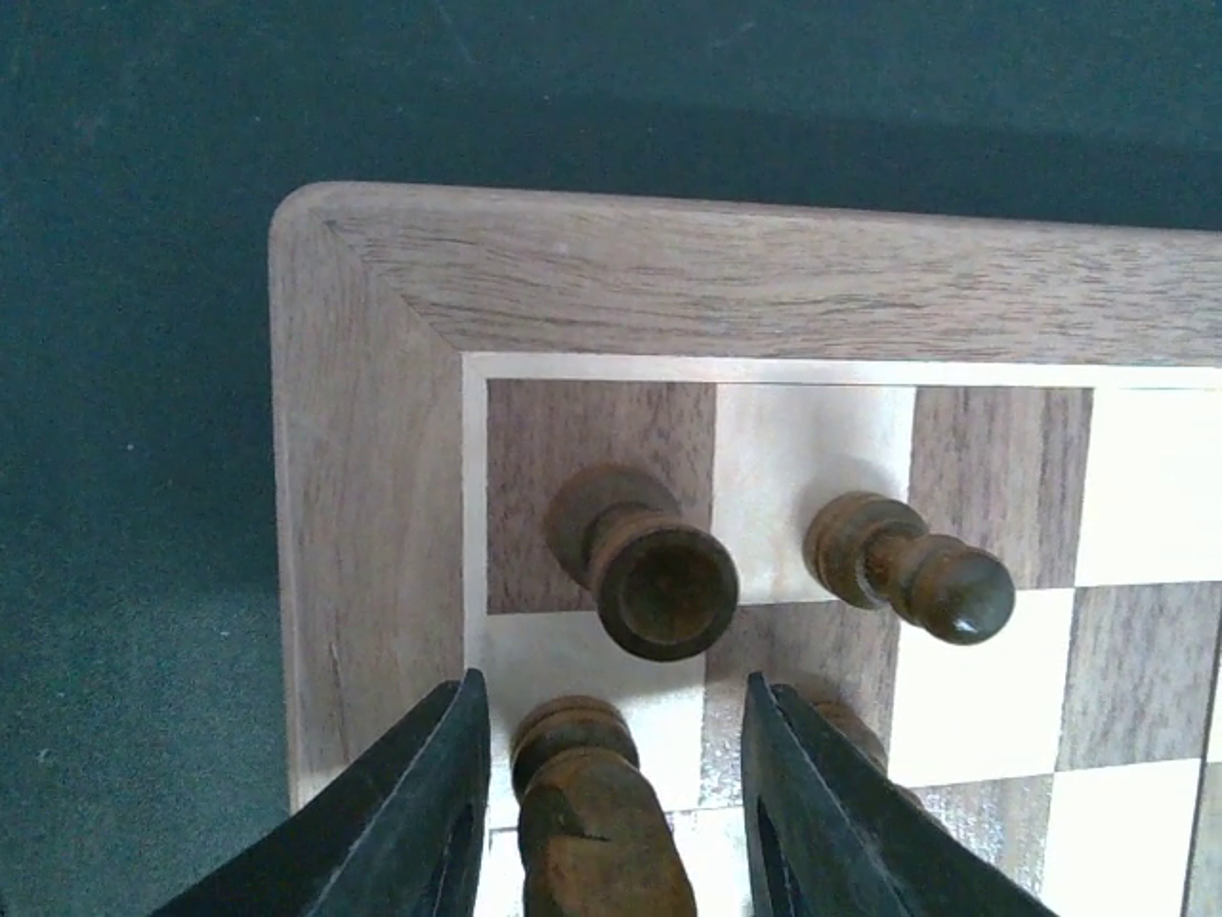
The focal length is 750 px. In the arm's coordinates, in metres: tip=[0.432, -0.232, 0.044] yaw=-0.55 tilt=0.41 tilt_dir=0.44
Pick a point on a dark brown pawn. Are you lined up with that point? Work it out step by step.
Dark brown pawn: at (871, 553)
Spot straight below the gripper: (619, 722)
Offset right in the picture ~ 0.031 m
Offset up in the picture ~ 0.022 m
Picture right, in the arm's axes = (cos(yaw), sin(yaw)) = (cos(-0.55), sin(-0.55)) = (0.853, -0.523)
Picture up, in the arm's axes = (-sin(yaw), cos(yaw)) = (0.523, 0.853)
Move = offset right * picture right + offset up * picture up = 0.031 * (0.853, -0.523) + 0.022 * (0.523, 0.853) = (0.038, 0.003) m
New position = tip + move = (0.432, -0.232) + (0.038, 0.003) = (0.470, -0.229) m
Length of the move = sqrt(0.038**2 + 0.003**2) = 0.038 m
Lined up (within 0.02 m)? 0.038 >= 0.02, so no
